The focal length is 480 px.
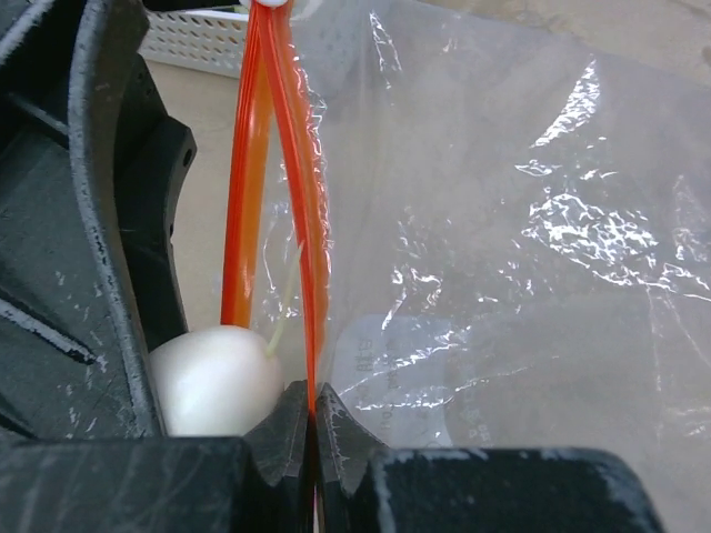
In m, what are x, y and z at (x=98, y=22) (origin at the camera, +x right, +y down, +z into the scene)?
(-0.056, -0.053, 0.100)

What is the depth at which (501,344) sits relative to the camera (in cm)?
27.4

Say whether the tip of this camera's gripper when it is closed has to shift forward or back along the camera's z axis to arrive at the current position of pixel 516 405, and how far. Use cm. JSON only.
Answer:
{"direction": "forward", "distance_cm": 11.5}

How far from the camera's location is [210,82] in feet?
1.455

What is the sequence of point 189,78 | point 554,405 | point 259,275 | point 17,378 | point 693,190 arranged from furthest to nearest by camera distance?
1. point 189,78
2. point 259,275
3. point 693,190
4. point 554,405
5. point 17,378

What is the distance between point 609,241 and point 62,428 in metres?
0.277

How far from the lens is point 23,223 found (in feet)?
0.339

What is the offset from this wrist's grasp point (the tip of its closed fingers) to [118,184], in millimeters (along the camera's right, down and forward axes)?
(-71, -67, 21)

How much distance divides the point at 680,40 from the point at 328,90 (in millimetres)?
234

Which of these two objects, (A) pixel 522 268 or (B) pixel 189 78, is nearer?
(A) pixel 522 268

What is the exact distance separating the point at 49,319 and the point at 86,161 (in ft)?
0.118

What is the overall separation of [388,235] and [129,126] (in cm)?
19.3

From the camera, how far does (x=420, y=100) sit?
35.9cm

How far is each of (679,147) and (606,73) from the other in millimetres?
69

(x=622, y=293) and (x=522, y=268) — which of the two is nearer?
(x=622, y=293)

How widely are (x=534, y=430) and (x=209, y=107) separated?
1.203ft

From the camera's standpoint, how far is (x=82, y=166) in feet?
0.328

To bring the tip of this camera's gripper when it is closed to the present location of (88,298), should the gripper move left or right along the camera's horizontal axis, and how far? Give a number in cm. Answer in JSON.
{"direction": "left", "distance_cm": 4.7}

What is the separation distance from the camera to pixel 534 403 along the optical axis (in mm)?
258

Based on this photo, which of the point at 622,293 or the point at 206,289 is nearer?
the point at 622,293

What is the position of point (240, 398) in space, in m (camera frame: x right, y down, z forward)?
(-0.028, 0.032, 0.115)

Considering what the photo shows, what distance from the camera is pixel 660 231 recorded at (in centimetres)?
27.4

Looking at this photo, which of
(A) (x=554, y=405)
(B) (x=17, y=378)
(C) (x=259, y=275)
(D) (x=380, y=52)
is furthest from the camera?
(D) (x=380, y=52)

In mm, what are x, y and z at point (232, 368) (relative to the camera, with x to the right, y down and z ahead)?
(-31, 25, 117)

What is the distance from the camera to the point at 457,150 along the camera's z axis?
333mm

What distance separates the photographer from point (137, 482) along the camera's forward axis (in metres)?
0.031

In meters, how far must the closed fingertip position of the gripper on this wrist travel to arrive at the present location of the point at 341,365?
0.154
